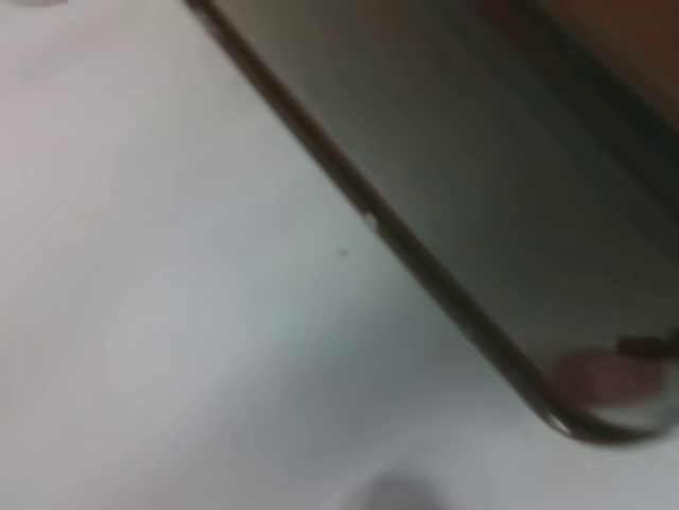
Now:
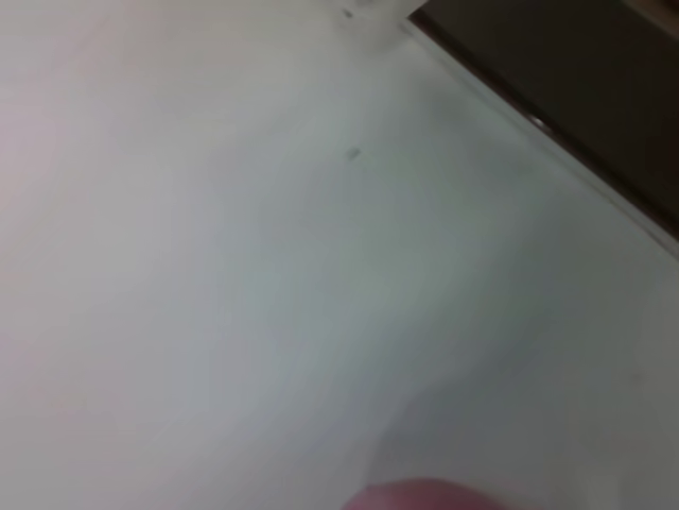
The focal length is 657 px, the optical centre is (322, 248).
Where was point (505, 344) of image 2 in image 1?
[433, 399]
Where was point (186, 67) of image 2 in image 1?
[209, 176]
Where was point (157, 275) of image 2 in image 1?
[181, 334]
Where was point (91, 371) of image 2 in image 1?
[127, 405]
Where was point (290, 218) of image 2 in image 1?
[283, 297]
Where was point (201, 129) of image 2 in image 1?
[218, 224]
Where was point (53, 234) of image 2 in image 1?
[100, 298]
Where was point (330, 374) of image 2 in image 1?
[308, 415]
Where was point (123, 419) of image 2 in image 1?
[151, 442]
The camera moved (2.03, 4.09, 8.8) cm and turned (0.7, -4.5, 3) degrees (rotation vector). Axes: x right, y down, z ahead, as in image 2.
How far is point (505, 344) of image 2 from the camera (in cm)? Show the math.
Same point in image 1: (433, 399)
Lens distortion: small
With the camera's turn undone = (433, 399) rotated by (-0.7, 4.5, -3) degrees = (495, 403)
Shift in y = 403 - 344 = 59 px
Pixels from centre = 403 - 248 = 155 px
Depth = (focal length * move down - pixels from centre * move ahead) / shift = (657 * 4.09 - 155 * 8.8) / 59 = (2687.13 - 1364) / 59 = 1323.13 / 59 = 22.4 cm
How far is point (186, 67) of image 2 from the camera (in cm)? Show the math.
Same point in image 1: (209, 176)
Lens distortion: small
With the camera's turn undone = (209, 176) rotated by (-0.7, 4.5, -3) degrees = (258, 189)
Shift in y = 189 - 67 = 122 px
Pixels from centre = 189 - 248 = -59 px
Depth = (focal length * move down - pixels from centre * move ahead) / shift = (657 * 4.09 - (-59) * 8.8) / 122 = (2687.13 - (-519.2)) / 122 = 3206.33 / 122 = 26.3 cm
